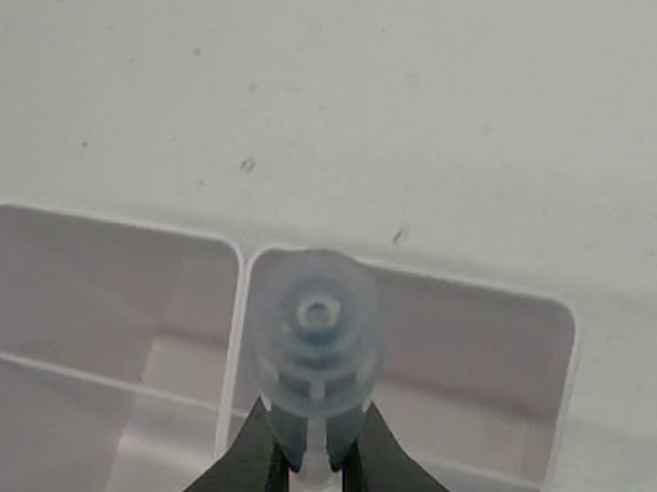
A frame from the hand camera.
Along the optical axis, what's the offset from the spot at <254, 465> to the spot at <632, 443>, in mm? ~209 millimeters
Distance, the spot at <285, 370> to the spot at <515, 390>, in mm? ~182 millimeters
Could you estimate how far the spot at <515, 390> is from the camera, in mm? ~271 millimeters
